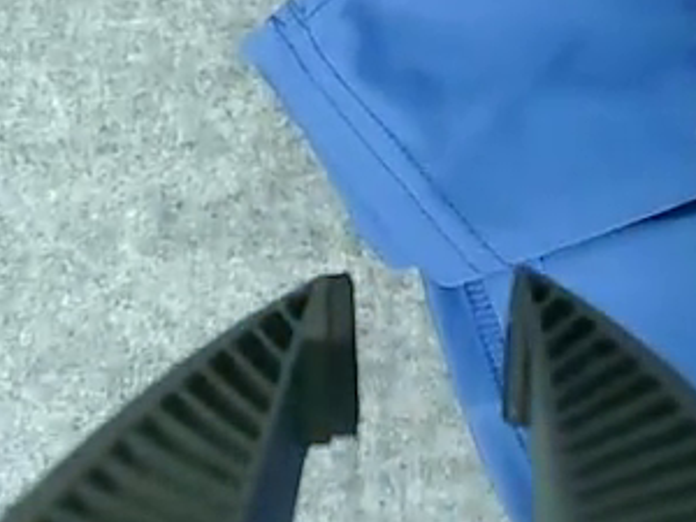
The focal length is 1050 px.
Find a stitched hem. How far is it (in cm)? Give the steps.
Location: (374, 158)
Opposite edges: (255, 28), (458, 282)
Apparent size = sqrt((458 - 255)^2 + (282 - 28)^2) = 325 px
True size: about 8.1 cm
Distance from the camera = focal length * true size / apparent size = 1050 * 8.1 / 325 = 26.2 cm
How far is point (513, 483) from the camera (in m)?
0.265
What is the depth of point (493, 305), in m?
0.263
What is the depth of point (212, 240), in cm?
26.4
